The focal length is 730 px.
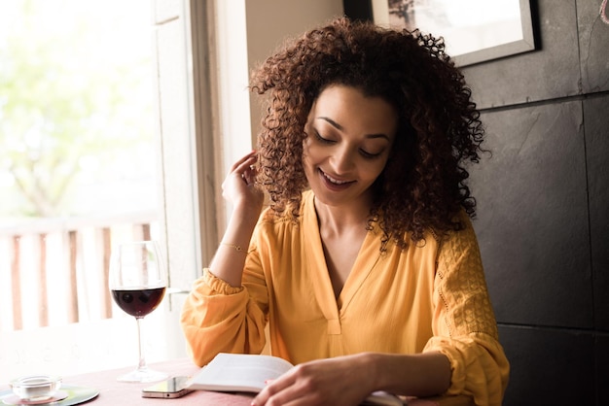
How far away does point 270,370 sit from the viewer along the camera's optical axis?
1271 millimetres

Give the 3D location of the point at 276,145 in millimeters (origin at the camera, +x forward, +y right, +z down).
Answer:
(1692, -65, -135)

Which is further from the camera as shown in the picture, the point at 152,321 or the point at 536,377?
the point at 152,321

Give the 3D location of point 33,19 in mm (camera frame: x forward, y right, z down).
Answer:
(2027, -755, -511)

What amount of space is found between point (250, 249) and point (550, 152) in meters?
0.80

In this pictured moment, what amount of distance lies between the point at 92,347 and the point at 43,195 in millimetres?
472

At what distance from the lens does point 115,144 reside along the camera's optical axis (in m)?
2.23

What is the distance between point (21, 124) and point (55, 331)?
593 millimetres

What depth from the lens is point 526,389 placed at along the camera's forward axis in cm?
196

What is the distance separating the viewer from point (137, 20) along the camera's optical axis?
2293 millimetres

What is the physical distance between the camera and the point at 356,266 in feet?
5.32

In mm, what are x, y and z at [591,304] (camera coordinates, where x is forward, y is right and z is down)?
(1798, 708, 251)

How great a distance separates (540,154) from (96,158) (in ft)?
4.15

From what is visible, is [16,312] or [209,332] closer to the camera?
[209,332]

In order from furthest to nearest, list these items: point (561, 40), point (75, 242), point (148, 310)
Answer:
point (75, 242), point (561, 40), point (148, 310)

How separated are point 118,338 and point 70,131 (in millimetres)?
639

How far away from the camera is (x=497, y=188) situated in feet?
6.48

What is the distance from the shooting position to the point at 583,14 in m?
1.76

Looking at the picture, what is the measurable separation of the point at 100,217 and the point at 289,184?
30.0 inches

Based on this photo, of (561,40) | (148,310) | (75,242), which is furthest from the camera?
(75,242)

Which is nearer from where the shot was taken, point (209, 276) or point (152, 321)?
point (209, 276)

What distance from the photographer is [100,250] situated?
2195 mm

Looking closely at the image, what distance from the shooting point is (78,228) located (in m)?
2.14
